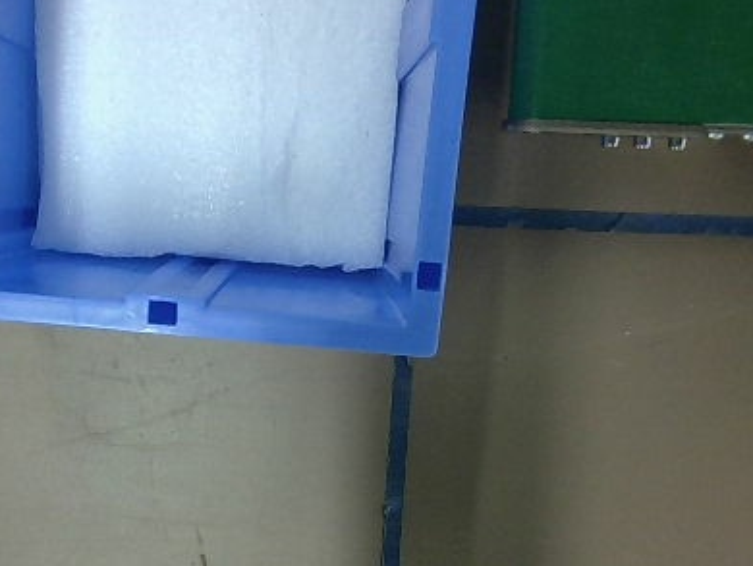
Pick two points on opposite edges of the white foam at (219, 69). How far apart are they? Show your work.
Actual span ~ 16.1 cm
Endpoints: (39, 60), (394, 79)
Span in pixels = sqrt((394 - 39)**2 + (79 - 60)**2) = 356 px
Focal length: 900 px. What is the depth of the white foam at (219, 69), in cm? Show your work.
Distance from the camera = focal length * actual span / span in pixels = 900 * 16.1 / 356 = 40.7 cm
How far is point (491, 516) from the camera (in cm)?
48.1
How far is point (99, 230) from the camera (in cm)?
41.9
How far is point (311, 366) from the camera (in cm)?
46.6
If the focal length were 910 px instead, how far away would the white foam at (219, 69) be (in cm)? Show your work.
Distance from the camera = focal length * actual span / span in pixels = 910 * 16.1 / 356 = 41.2 cm
